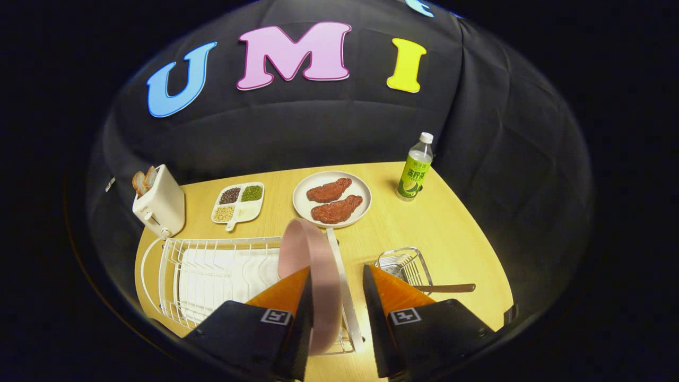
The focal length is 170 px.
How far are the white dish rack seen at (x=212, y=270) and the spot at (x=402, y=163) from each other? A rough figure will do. I'd say 0.70 meters.
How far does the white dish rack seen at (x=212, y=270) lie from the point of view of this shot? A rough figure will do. It's roughly 0.26 meters from the lens.
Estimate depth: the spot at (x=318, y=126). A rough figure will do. About 0.53 meters from the camera.
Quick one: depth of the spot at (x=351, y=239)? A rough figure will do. Maybe 0.37 meters.
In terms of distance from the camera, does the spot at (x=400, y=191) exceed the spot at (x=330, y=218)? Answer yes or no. yes
